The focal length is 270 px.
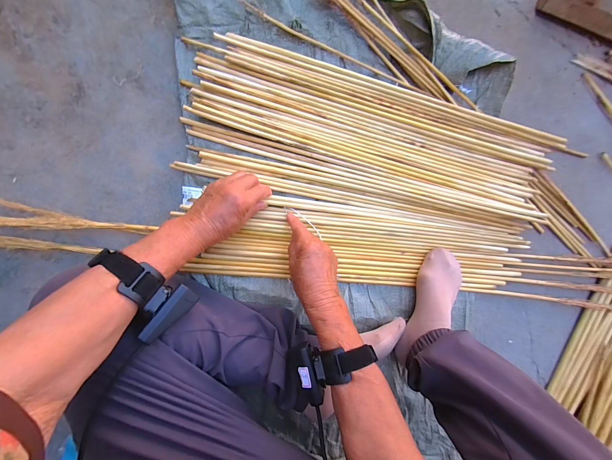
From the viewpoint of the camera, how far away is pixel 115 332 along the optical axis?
24.9cm

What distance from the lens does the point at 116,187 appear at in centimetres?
39.5

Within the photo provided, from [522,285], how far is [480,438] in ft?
1.06

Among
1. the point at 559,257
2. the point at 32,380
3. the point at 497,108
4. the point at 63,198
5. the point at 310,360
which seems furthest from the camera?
the point at 559,257

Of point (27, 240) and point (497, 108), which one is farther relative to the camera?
point (497, 108)

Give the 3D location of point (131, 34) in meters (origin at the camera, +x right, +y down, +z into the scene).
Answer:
(-0.257, -0.288, 0.394)

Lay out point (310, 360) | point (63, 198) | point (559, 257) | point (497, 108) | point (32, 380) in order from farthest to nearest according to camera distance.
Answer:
point (559, 257) → point (497, 108) → point (63, 198) → point (310, 360) → point (32, 380)

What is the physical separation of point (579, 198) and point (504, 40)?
0.33 m

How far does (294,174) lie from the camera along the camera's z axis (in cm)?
41.5

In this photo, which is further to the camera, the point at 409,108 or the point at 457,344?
the point at 409,108

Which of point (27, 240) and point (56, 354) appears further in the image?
point (27, 240)

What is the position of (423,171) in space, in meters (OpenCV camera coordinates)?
(0.190, -0.095, 0.433)

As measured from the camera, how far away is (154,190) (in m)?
0.40

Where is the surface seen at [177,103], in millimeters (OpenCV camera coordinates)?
(-195, -190, 403)

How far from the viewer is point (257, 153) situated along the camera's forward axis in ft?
1.34

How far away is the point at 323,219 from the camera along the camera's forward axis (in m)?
0.42

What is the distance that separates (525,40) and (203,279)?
0.70m

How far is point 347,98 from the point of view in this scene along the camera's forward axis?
0.42 meters

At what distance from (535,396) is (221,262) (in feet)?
1.36

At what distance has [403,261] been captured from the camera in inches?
17.89

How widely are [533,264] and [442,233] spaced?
19.9 centimetres

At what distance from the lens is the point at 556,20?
0.49 meters

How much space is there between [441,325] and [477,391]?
0.11 metres
